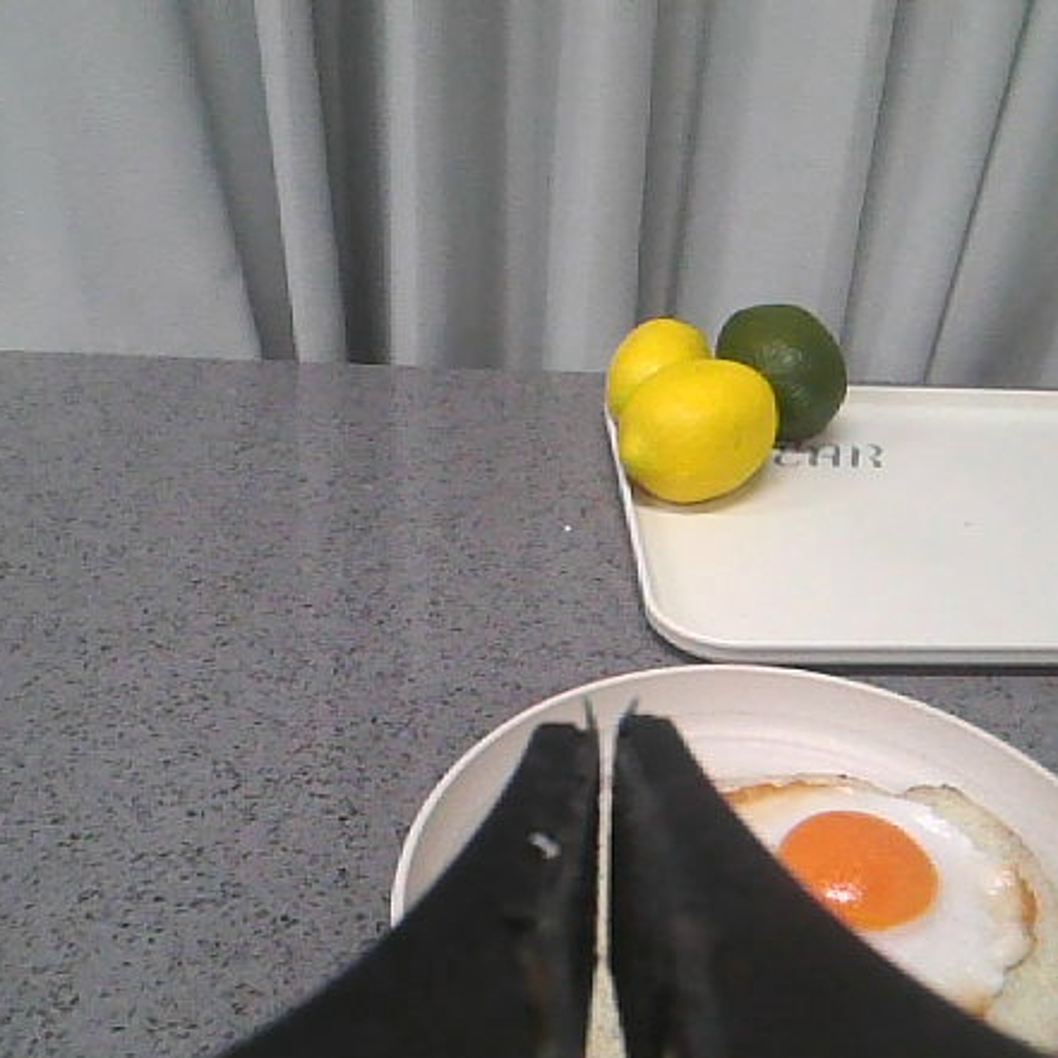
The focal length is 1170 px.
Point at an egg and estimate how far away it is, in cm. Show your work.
Pixel: (944, 905)
Endpoints: (768, 782), (1021, 960)
Apparent span = √((1021 − 768)² + (960 − 782)²) = 309 px
Physical span ≈ 8.2 cm
Distance from the camera = focal length × physical span / apparent span = 1170 × 8.2 / 309 = 31.0 cm
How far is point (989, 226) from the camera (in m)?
0.69
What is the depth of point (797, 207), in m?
0.68
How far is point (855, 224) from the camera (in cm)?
68.4
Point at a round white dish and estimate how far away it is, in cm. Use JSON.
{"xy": [752, 720], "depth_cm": 38.7}
